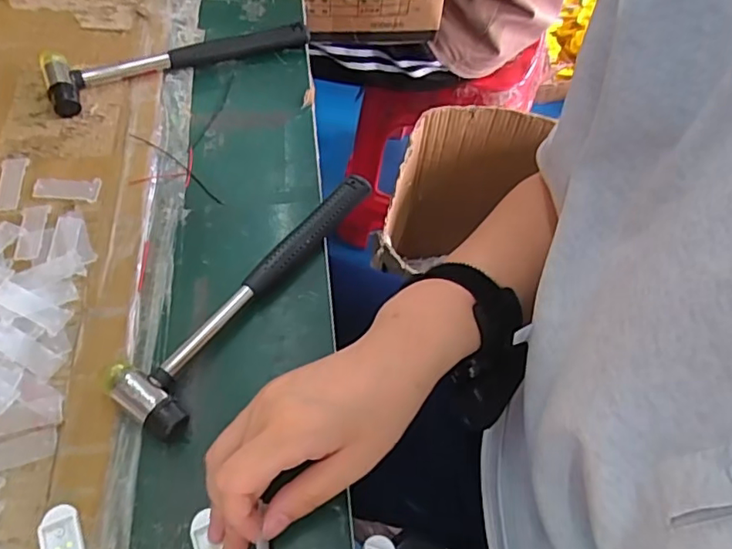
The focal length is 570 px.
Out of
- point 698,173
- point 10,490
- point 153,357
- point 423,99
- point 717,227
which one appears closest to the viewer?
point 717,227

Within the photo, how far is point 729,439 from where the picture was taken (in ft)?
0.718

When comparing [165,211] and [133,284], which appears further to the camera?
[165,211]

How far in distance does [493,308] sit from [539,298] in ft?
0.099

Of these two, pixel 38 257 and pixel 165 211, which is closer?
pixel 38 257

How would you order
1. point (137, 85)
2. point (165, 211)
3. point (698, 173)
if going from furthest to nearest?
1. point (137, 85)
2. point (165, 211)
3. point (698, 173)

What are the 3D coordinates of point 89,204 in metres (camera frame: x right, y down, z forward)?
(-0.213, -0.054, 0.430)

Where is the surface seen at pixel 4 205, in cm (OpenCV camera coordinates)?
(-27.4, -5.2, 42.3)

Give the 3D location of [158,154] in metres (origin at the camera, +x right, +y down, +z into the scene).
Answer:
(-0.171, -0.099, 0.463)

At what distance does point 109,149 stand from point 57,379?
7.88 inches

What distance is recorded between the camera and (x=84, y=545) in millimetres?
308

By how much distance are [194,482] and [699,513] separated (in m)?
0.258

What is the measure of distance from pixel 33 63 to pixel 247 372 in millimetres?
362

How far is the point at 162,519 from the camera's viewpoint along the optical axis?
320 millimetres

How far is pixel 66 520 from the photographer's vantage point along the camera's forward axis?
312mm

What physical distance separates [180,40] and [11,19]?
0.161m

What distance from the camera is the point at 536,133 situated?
0.891 meters

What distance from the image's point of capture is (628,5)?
0.246 m

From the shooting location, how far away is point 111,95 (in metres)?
0.494

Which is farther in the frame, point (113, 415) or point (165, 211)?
point (165, 211)

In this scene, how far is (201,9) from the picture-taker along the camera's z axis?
57.5 centimetres

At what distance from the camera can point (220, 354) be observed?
37.4cm

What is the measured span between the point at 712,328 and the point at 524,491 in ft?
0.687
